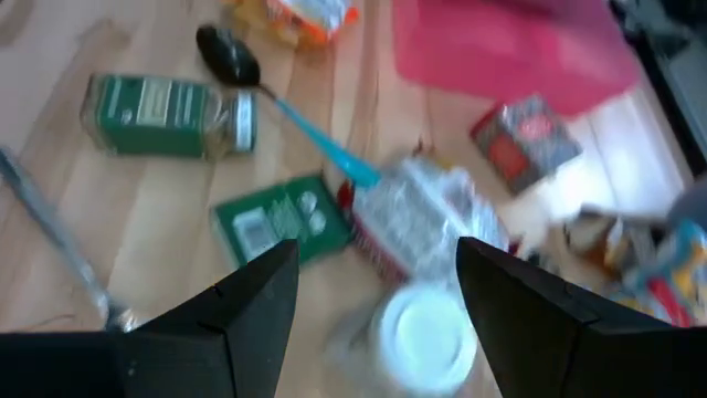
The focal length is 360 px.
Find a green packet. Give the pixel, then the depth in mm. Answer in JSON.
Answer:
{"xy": [276, 221], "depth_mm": 236}

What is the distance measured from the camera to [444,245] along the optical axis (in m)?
0.256

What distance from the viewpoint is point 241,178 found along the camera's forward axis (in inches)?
10.80

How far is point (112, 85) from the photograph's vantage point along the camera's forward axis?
232mm

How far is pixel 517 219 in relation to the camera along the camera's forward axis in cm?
33.1

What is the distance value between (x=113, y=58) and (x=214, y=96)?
113 millimetres

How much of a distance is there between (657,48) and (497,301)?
628 mm

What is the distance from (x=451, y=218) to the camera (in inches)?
10.41

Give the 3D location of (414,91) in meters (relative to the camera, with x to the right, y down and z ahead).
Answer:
(0.064, -0.107, 0.366)

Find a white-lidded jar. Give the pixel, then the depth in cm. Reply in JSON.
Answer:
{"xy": [425, 331], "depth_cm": 15.4}

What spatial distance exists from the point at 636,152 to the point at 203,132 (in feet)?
1.558

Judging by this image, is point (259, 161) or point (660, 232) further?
point (660, 232)

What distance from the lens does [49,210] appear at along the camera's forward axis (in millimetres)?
226

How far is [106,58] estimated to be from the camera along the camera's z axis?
28.7cm

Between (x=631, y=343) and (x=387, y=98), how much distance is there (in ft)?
1.050

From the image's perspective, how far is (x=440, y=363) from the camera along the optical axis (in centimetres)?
14.9

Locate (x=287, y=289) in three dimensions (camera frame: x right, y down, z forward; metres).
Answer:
(-0.016, 0.023, 0.092)

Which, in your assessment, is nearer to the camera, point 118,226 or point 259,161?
point 118,226

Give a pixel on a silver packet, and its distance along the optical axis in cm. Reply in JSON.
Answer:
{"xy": [425, 226], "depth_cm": 25.8}

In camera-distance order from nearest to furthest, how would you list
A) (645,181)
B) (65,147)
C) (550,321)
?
(550,321) < (65,147) < (645,181)
